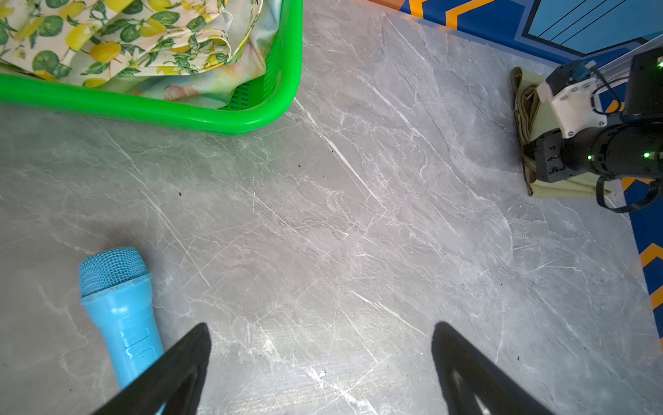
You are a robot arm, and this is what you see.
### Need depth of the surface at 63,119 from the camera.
23.6 cm, roughly.

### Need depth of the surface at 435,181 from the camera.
36.4 cm, roughly.

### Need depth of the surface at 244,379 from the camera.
24.3 cm, roughly.

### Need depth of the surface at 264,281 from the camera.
26.5 cm, roughly.

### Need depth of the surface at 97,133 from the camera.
24.2 cm, roughly.

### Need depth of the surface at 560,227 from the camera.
43.2 cm, roughly.

